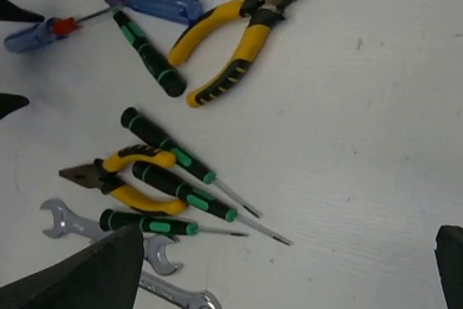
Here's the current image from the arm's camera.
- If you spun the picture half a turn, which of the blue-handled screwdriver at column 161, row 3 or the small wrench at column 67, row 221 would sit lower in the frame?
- The blue-handled screwdriver.
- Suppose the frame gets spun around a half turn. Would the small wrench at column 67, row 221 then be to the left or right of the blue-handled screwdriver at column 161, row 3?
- Right.
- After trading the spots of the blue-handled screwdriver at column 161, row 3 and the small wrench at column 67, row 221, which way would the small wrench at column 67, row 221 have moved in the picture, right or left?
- Right.
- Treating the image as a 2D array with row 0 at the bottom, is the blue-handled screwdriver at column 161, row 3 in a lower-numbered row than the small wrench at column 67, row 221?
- No.
